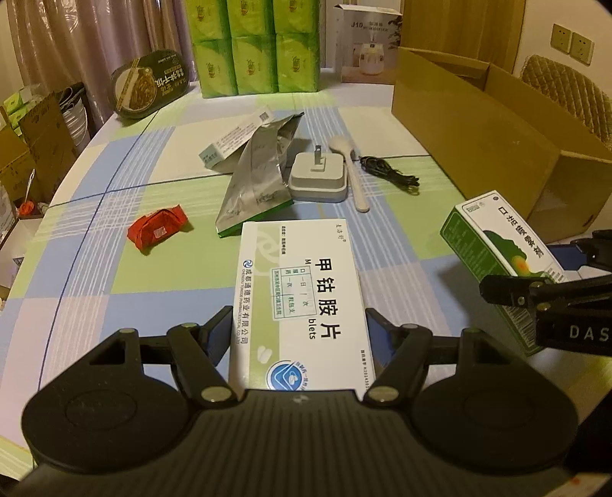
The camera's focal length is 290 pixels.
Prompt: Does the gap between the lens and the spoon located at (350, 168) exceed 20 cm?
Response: yep

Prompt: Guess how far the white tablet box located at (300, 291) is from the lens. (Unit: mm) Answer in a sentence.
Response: In camera coordinates, the white tablet box located at (300, 291) has a depth of 151 mm.

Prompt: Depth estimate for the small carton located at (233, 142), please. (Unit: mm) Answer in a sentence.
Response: The depth of the small carton located at (233, 142) is 337 mm.

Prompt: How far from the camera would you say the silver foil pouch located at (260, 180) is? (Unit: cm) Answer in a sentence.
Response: The camera sees the silver foil pouch located at (260, 180) at a depth of 25.2 cm.

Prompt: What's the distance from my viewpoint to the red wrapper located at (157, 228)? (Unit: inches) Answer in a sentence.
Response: The z-distance from the camera to the red wrapper located at (157, 228) is 10.4 in.

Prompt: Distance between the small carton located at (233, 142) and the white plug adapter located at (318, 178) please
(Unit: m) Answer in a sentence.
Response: As the crow flies, the small carton located at (233, 142) to the white plug adapter located at (318, 178) is 0.128 m.

